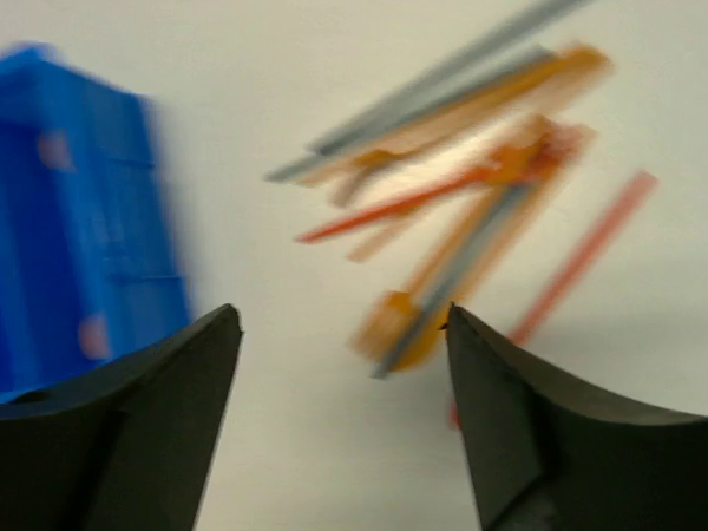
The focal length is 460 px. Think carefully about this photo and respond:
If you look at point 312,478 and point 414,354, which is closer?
point 414,354

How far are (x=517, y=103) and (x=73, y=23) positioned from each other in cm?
32.9

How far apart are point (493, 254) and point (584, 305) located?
60mm

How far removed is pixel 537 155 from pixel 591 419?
0.239 meters

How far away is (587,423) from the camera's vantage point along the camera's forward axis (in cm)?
5.8

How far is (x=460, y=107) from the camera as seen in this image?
0.280m

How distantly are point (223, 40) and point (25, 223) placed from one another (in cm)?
18.5

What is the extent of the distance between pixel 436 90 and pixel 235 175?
145mm

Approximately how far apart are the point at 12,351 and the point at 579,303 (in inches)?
16.51

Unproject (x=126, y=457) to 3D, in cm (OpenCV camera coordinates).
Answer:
(-3.8, 3.2, 7.6)

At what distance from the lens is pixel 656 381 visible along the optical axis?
259mm

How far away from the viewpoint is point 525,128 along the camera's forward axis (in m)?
0.270

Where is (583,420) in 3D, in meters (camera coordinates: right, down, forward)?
(0.030, 0.021, 0.060)

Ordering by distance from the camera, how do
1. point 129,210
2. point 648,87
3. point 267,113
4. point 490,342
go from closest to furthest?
point 490,342 → point 648,87 → point 129,210 → point 267,113

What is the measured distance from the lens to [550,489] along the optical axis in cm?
6.5

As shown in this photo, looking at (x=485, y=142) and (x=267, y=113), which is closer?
(x=485, y=142)

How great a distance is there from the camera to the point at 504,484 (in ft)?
0.280

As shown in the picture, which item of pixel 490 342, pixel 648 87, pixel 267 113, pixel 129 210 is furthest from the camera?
pixel 267 113

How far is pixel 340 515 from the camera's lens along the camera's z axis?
312 millimetres

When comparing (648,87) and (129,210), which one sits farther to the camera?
(129,210)

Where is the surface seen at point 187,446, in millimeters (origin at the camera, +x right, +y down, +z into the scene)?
(-37, 40, 102)

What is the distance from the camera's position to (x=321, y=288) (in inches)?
12.13

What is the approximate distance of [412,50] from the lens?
0.286 meters
